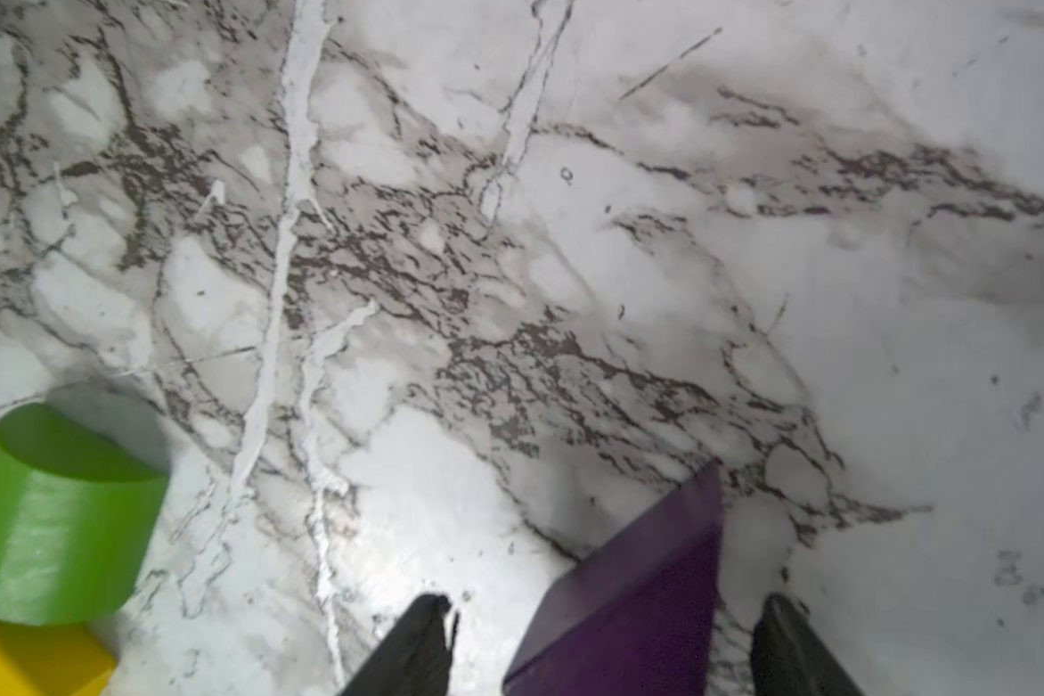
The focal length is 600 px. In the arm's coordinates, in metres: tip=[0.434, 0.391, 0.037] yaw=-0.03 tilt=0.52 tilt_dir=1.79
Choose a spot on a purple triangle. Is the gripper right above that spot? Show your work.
Purple triangle: pixel (609, 663)
Going straight down, the gripper lands at: (608, 640)
Offset right in the image: about 0.002 m
Offset up in the image: about 0.005 m (as if seen from straight overhead; perspective puts the point's pixel below the landing spot)
Image right, in the arm's axes = (cos(yaw), sin(yaw)) = (cos(-0.03), sin(-0.03)) = (1.000, -0.030)
Image up, in the arm's axes = (-sin(yaw), cos(yaw)) = (0.030, 1.000)
Move = offset right * image right + offset up * image up = 0.002 * (1.000, -0.030) + 0.005 * (0.030, 1.000) = (0.002, 0.005) m
New position = tip + move = (0.434, 0.391) + (0.002, 0.005) = (0.436, 0.396) m
Distance to move = sqrt(0.002^2 + 0.005^2) = 0.005 m
Lined up (within 0.02 m)? 0.005 < 0.02, so yes
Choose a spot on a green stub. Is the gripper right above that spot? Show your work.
Green stub: pixel (69, 500)
Going straight down, the gripper lands at: (608, 640)
Offset right in the image: about -0.106 m
Offset up in the image: about 0.015 m
Image right, in the arm's axes = (cos(yaw), sin(yaw)) = (cos(-0.03), sin(-0.03)) = (1.000, -0.030)
Image up, in the arm's axes = (-sin(yaw), cos(yaw)) = (0.030, 1.000)
Move = offset right * image right + offset up * image up = -0.106 * (1.000, -0.030) + 0.015 * (0.030, 1.000) = (-0.106, 0.018) m
New position = tip + move = (0.434, 0.391) + (-0.106, 0.018) = (0.328, 0.409) m
Distance to move = sqrt((-0.106)^2 + 0.018^2) = 0.108 m
Lined up (within 0.02 m)? 0.108 >= 0.02, so no
